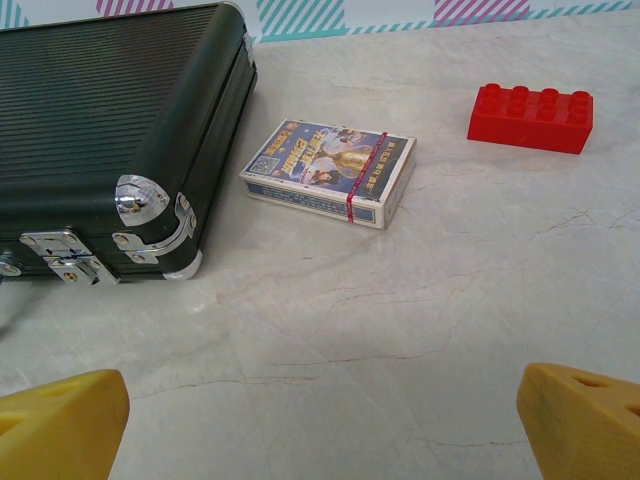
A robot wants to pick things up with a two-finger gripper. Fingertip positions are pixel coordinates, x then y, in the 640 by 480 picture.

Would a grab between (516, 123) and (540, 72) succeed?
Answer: No

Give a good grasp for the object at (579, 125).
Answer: [[456, 114], [605, 133]]

